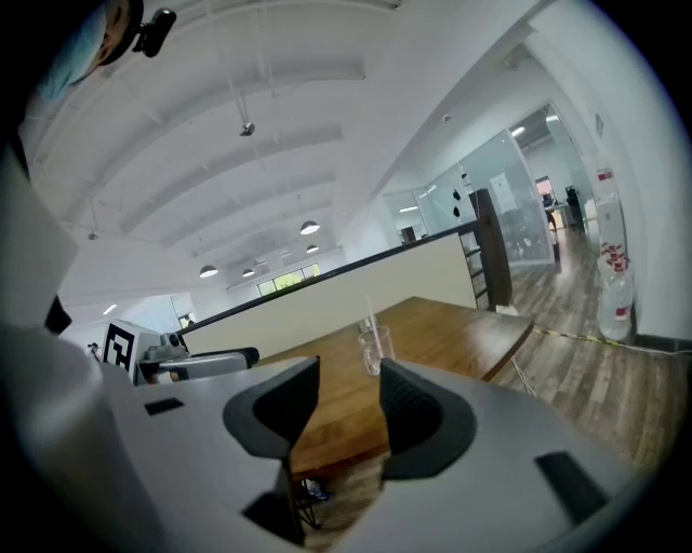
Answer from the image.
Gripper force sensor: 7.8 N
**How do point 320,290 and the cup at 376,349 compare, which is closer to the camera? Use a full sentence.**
Of point 320,290 and the cup at 376,349, the shallower in depth is the cup at 376,349.

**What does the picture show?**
A fisheye view from a gripper with two dark fingertips, facing a wooden table with a clear cup on it in a bright office.

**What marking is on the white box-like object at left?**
A black-and-white square marker

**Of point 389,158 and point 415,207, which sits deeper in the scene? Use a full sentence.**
Of point 389,158 and point 415,207, the more remote from the camera is point 415,207.

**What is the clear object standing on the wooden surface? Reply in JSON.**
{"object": "cup"}

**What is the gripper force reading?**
The gripper force sensor reads 7.8 N.

